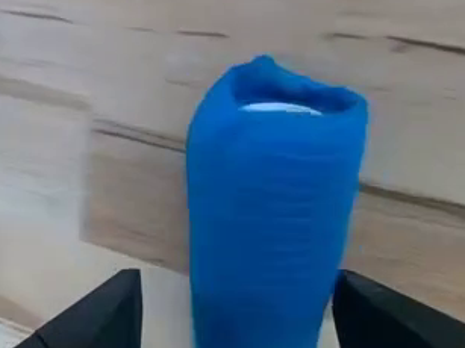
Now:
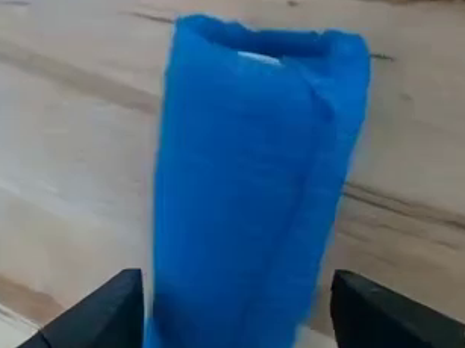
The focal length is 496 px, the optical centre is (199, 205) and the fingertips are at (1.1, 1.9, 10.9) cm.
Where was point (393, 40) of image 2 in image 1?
[222, 18]
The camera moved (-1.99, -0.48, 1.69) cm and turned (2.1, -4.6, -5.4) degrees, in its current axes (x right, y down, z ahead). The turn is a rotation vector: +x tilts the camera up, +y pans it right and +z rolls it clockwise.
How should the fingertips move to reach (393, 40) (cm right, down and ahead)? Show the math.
Match in image 1: (222, 18)
Lens distortion: small
Corrected for the turn = (222, 18) rotated by (-2.1, 4.6, 5.4) degrees = (278, 42)
Disparity in x = 278 − 393 = -115 px
Pixels from centre = 278 − 199 = 79 px
Depth = (focal length × move right − pixels from centre × move ahead) ÷ disparity = (496 × (-1.99) − 79 × 1.69) ÷ (-115) = (-987.04 − 133.51) ÷ (-115) = -1120.55 ÷ (-115) = 9.7 cm
Right of the camera = (x − centre x) × depth ÷ focal length = (393 − 199) × 9.7 ÷ 496 = 3.8 cm
Down from the camera = (y − centre y) × depth ÷ focal length = (40 − 205) × 9.7 ÷ 496 = -3.2 cm
Offset = (right, down, depth) − fingertips = (3.8, -3.2, 9.7) − (1.1, 1.9, 10.9) = (2.7, -5.1, -1.2) cm
Between the fingers? no
